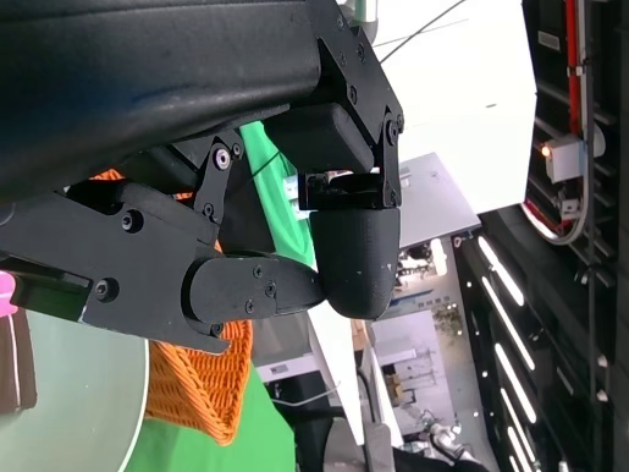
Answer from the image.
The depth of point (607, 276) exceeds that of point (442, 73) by 2.78 m.
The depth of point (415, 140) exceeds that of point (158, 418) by 1.70 m.
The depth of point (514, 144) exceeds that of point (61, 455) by 1.99 m.
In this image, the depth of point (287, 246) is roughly 1.09 m.
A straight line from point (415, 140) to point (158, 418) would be 1.91 m long.
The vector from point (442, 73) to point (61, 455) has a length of 1.96 m.
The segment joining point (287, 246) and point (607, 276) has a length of 4.75 m.
